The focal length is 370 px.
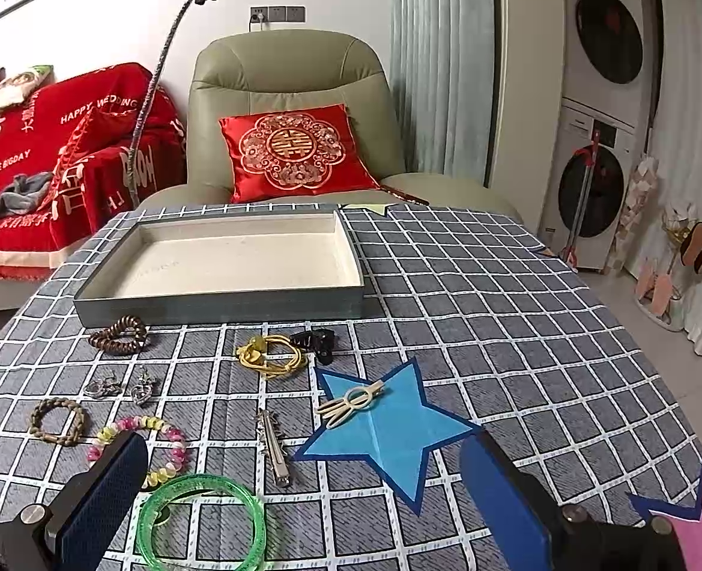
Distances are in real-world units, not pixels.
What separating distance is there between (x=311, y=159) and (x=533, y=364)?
0.874 meters

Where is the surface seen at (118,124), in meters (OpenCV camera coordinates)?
(-0.807, -0.619, 1.056)

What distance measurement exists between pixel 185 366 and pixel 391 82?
1679 mm

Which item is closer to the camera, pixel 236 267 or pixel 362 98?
pixel 236 267

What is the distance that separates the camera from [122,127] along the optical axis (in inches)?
43.15

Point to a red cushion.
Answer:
(293,153)

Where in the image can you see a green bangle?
[200, 526]

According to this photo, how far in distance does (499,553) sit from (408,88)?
1592 millimetres

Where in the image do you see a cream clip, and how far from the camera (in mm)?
(351,400), 262 mm

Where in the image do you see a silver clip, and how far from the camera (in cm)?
(275,445), 21.3 cm

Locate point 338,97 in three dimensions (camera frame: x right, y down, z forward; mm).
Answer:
(-26, -683, 1216)

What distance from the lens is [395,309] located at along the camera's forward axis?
14.49 inches

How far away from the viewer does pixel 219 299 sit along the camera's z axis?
31.2 centimetres

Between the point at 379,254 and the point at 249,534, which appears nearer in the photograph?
the point at 249,534

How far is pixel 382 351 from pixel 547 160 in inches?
47.73

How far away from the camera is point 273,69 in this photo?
1.147m

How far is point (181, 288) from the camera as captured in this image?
14.69 inches

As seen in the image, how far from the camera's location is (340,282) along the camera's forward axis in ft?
1.332

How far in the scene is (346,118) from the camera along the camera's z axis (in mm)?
1166

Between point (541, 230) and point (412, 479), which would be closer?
point (412, 479)

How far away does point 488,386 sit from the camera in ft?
0.929

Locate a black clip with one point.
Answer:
(311, 339)
